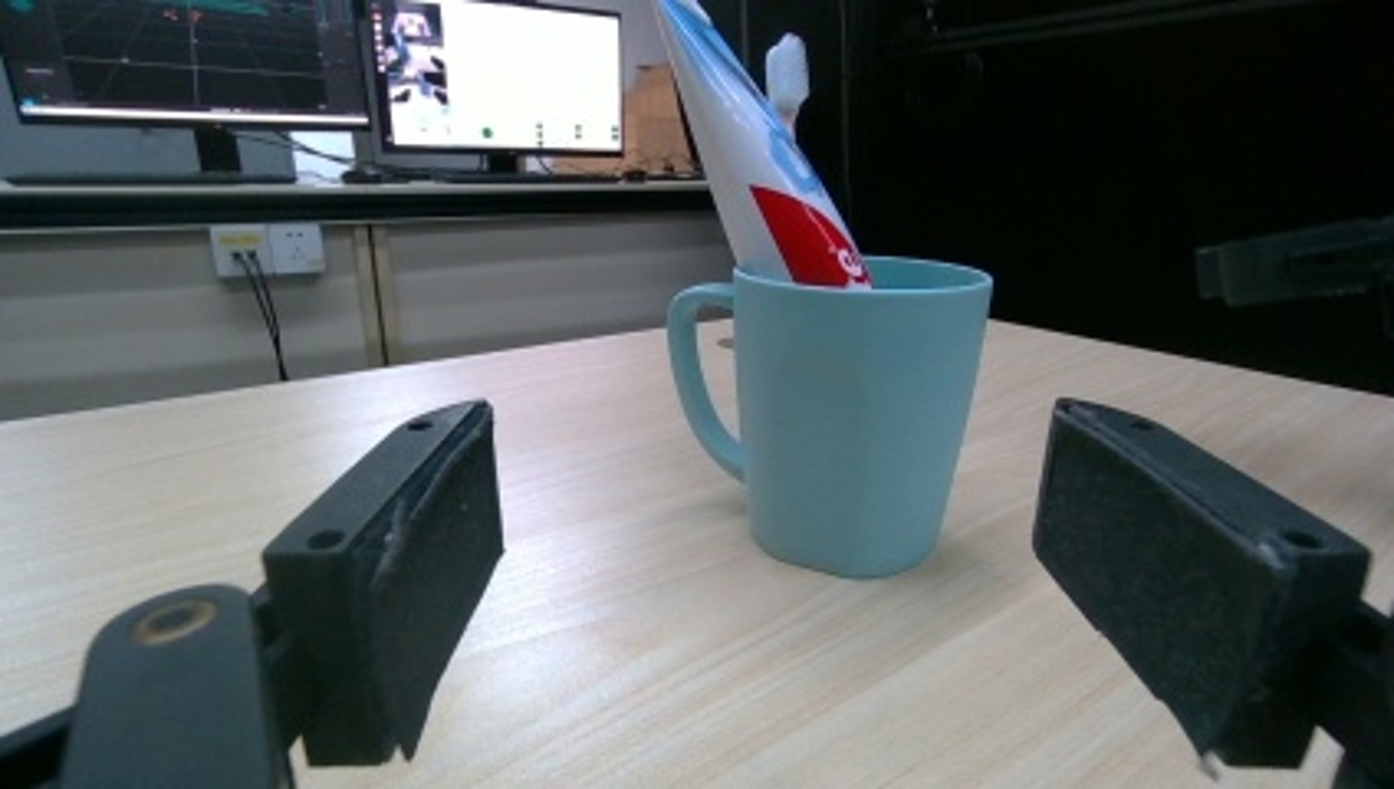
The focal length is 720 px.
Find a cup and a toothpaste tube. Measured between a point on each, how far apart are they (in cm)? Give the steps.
Cup: at (853, 356), depth: about 22.5 cm
Toothpaste tube: at (787, 231), depth: about 24.1 cm
Difference across the image: about 4.7 cm
Depth difference = 24.1 - 22.5 = 1.6 cm
Straight-line distance = sqrt(difference across the image^2 + depth difference^2) = sqrt(4.7^2 + 1.6^2) = 5.0 cm
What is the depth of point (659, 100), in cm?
434.0
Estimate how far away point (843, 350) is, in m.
0.225
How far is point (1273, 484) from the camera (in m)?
0.320
